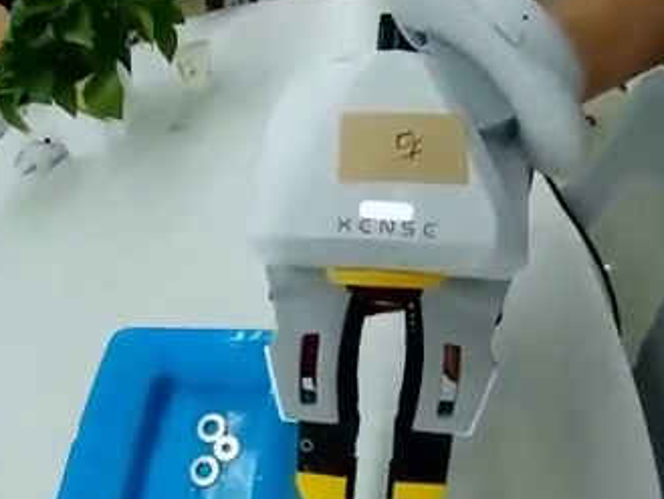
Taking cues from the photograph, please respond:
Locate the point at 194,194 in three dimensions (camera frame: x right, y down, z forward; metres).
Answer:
(-0.148, -0.062, 0.444)

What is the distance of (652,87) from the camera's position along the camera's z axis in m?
0.280

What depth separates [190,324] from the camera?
12.29 inches

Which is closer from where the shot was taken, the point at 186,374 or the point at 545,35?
the point at 545,35

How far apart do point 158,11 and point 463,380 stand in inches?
22.33

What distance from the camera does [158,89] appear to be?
2.486ft

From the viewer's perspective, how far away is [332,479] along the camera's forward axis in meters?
0.147

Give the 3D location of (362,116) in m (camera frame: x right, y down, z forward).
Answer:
(0.006, -0.028, 0.086)

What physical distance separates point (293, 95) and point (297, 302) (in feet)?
0.257

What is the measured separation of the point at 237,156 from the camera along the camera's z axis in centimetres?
49.3

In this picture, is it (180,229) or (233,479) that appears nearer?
(233,479)

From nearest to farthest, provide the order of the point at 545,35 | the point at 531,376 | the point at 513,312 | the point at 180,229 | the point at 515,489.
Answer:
the point at 545,35 < the point at 515,489 < the point at 531,376 < the point at 513,312 < the point at 180,229

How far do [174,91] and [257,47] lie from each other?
24.8cm

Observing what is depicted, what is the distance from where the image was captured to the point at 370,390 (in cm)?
25.3

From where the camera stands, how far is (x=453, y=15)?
8.3cm

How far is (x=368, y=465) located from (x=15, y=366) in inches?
12.85

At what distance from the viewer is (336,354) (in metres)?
0.151

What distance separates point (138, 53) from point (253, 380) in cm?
123.2

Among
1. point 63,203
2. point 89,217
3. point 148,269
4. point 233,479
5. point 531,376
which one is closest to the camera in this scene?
point 233,479

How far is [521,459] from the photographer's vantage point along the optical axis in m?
0.204

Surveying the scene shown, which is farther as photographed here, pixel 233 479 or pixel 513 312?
pixel 513 312

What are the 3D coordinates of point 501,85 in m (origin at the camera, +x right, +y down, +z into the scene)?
(0.036, -0.037, 0.085)

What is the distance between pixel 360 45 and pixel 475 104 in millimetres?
802
